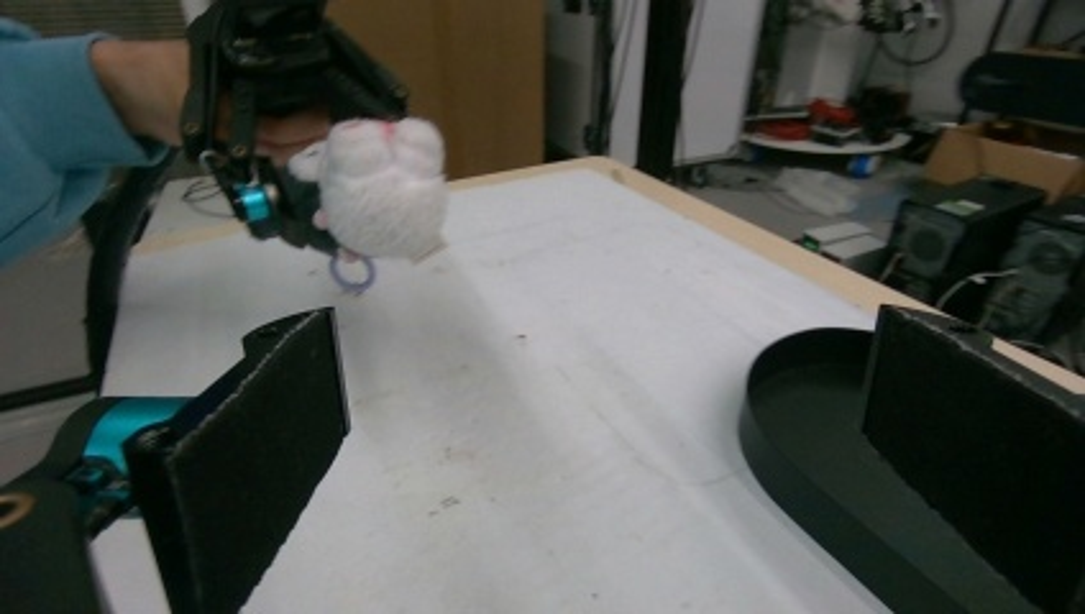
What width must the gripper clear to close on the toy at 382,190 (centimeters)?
Around 4.7 cm
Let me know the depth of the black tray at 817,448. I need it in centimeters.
Around 30.2 cm
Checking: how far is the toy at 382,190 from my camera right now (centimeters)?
Around 20.7 cm
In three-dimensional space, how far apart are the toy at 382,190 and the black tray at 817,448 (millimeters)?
Around 260 mm
